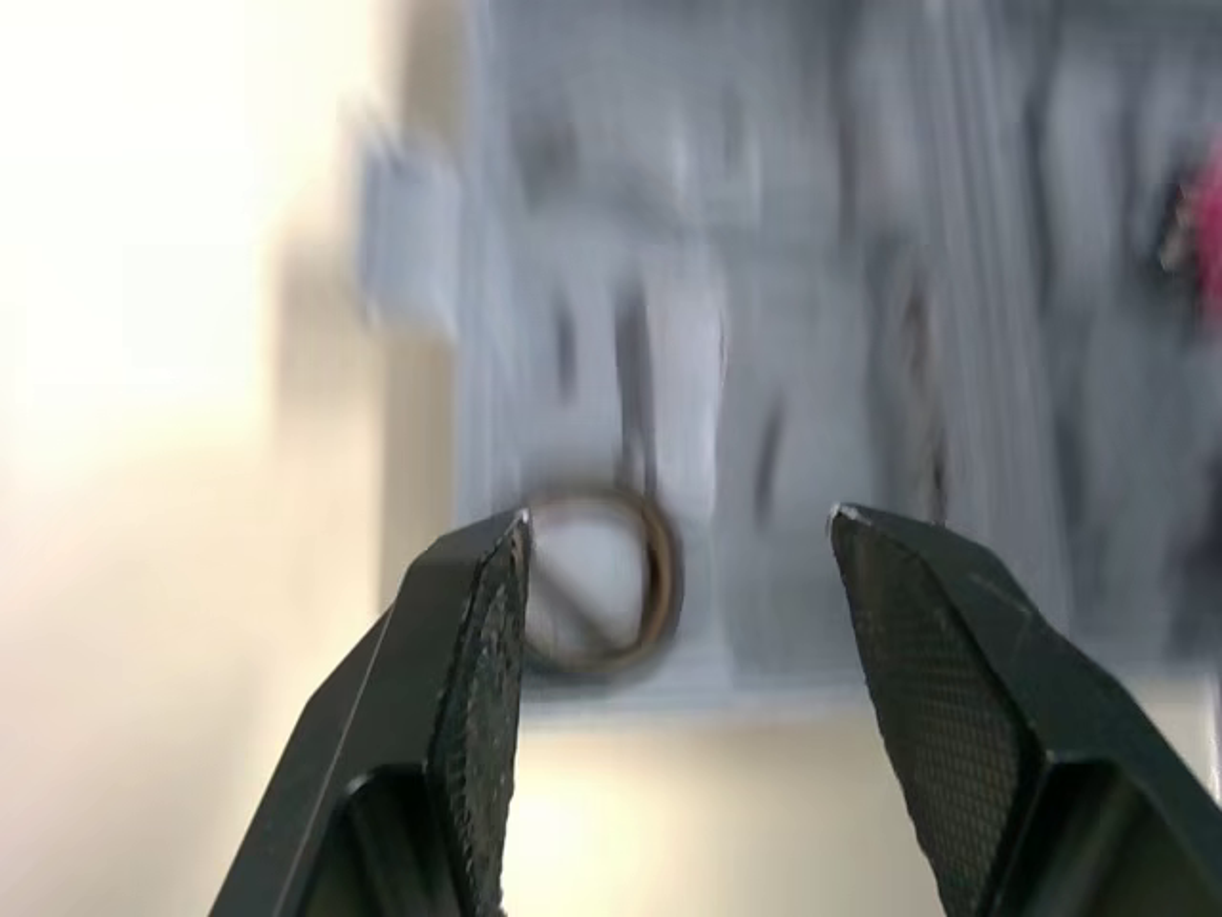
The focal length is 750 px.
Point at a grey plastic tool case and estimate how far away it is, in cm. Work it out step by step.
Location: (766, 170)
Endpoints: (459, 371), (1038, 314)
Apparent size = √((1038 − 459)² + (371 − 314)²) = 582 px
Physical size ≈ 13.8 cm
Depth = focal length × physical size ÷ apparent size = 750 × 13.8 ÷ 582 = 17.8 cm
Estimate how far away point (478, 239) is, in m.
0.163
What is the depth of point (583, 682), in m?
0.148
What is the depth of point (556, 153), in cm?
17.1
